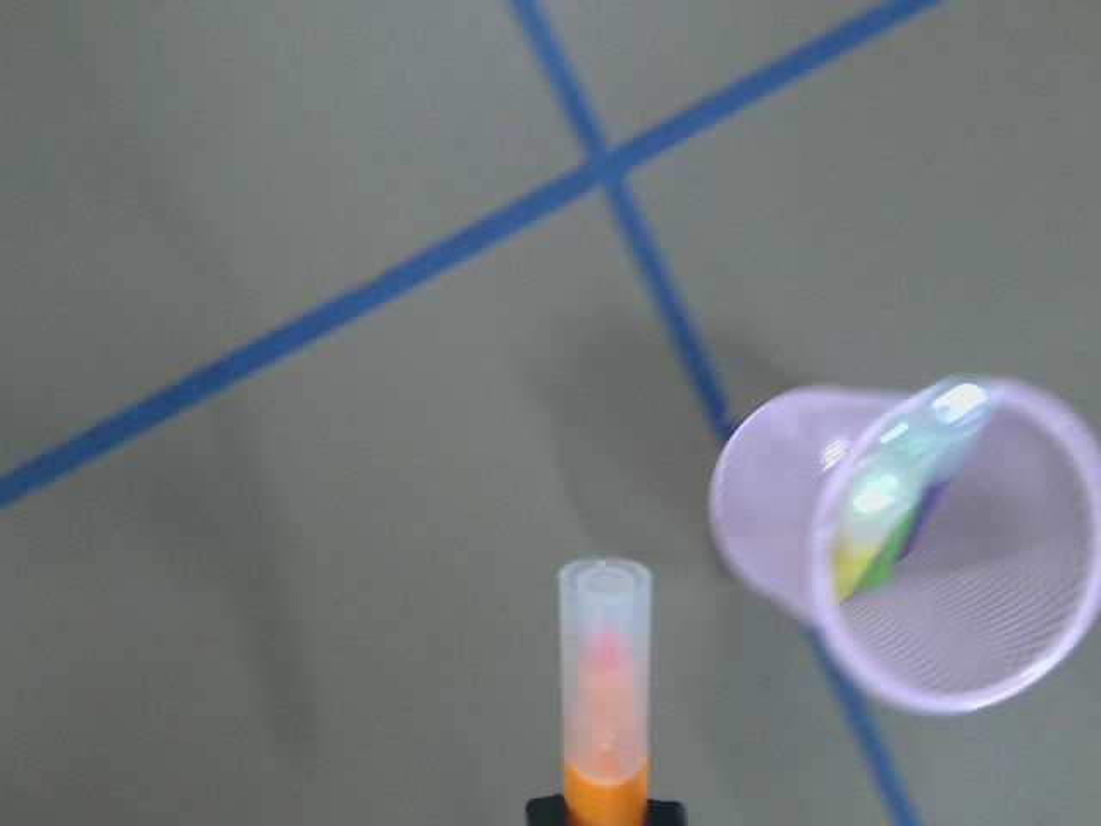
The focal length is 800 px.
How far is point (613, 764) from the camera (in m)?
0.14
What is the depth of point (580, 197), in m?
0.29
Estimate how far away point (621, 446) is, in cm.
29.8
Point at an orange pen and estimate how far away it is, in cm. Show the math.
Pixel: (602, 592)
Edge pixels: (563, 692), (647, 692)
Apparent size = 647 - 563 = 84 px
Actual size: about 1.5 cm
Distance = focal length * actual size / apparent size = 800 * 1.5 / 84 = 14.3 cm
